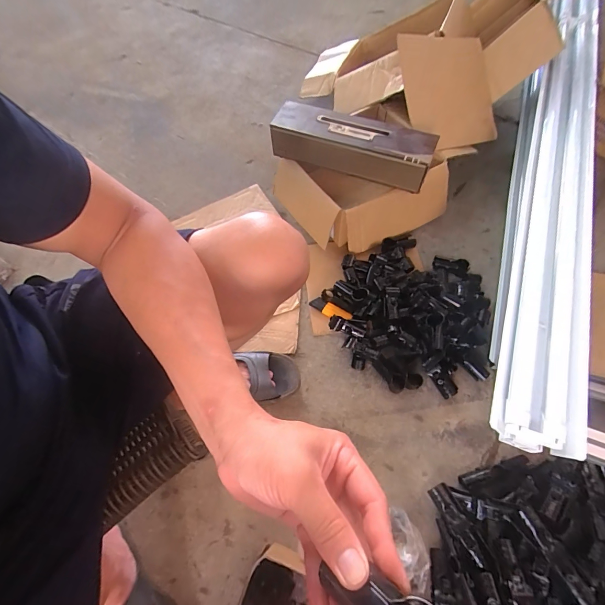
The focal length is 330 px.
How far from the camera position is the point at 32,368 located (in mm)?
341

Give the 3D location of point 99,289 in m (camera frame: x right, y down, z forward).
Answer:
(-0.266, -0.017, 0.428)

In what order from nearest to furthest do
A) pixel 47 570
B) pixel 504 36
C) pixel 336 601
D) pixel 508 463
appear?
pixel 336 601, pixel 47 570, pixel 508 463, pixel 504 36

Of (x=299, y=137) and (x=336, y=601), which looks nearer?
(x=336, y=601)

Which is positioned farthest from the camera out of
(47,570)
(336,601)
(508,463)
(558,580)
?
(508,463)

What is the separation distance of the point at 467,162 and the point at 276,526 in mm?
1009

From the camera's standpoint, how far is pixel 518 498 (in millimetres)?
586

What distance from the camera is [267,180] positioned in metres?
1.03

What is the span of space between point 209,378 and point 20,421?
208 millimetres

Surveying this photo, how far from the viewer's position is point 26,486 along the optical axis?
332 millimetres

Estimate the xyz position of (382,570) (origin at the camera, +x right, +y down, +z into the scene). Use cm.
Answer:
(4.9, 16.4, 20.0)

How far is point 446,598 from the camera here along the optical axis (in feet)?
1.74

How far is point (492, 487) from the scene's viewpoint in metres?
0.60

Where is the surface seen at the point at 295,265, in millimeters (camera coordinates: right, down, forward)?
(-8, -43, 381)

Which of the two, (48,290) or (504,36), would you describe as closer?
(48,290)

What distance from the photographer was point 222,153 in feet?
3.74

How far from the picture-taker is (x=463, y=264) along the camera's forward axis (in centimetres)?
81.6

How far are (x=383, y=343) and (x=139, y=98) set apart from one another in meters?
1.43

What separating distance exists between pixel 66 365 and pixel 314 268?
1.927ft

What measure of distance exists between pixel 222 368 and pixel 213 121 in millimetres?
1247

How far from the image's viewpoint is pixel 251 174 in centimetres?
104.6

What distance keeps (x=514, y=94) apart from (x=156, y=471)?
158.7 cm

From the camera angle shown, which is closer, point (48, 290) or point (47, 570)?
point (47, 570)
